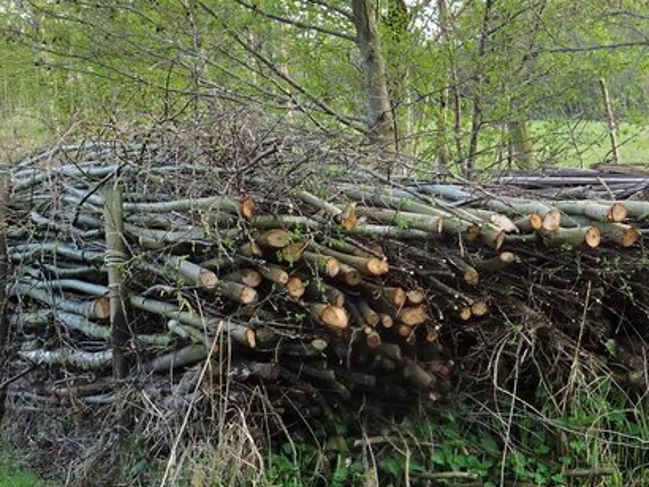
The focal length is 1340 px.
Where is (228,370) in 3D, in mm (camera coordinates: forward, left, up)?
(6884, 491, -655)

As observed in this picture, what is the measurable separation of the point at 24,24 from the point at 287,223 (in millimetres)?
6603

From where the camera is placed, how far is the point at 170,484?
6.92 m

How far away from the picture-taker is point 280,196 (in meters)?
7.11

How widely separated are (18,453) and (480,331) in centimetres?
303

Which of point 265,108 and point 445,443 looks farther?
point 265,108

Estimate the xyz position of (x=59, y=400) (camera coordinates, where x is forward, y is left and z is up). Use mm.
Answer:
(8363, 1648, -981)

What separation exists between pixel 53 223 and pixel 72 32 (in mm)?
4469

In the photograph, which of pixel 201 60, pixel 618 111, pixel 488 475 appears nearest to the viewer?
pixel 488 475

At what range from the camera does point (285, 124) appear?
8059 mm

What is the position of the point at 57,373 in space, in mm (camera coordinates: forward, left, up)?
(8470, 1678, -824)

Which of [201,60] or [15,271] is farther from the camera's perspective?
[201,60]

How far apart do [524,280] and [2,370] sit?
3685 millimetres

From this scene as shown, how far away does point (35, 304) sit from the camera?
8.83 m

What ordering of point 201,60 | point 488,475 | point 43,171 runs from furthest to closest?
point 201,60, point 43,171, point 488,475

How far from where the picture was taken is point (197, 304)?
277 inches

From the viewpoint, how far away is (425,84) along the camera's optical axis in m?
11.9

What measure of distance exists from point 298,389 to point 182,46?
17.9 feet

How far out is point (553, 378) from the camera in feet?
24.5

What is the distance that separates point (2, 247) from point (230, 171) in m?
2.41

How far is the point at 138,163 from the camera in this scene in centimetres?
792

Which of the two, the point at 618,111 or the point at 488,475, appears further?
the point at 618,111

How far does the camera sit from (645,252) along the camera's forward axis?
23.9 feet
